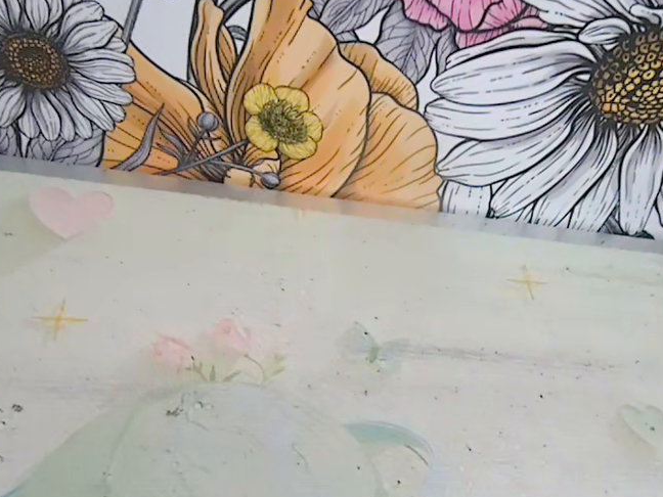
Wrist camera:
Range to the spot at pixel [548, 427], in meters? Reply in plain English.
The depth of the spot at pixel [548, 427] is 0.441m.
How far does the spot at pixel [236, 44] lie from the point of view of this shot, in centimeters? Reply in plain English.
The depth of the spot at pixel [236, 44] is 52.1cm.
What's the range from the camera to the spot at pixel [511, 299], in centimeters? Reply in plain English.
Seen from the camera, the spot at pixel [511, 299] lies at a depth of 51.4cm.
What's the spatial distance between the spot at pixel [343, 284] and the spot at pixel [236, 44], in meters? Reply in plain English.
The spot at pixel [343, 284] and the spot at pixel [236, 44] sit about 0.171m from each other.
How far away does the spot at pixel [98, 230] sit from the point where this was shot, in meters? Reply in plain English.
Seen from the camera, the spot at pixel [98, 230] lies at a depth of 0.519m.
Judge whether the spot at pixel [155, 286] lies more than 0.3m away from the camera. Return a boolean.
True
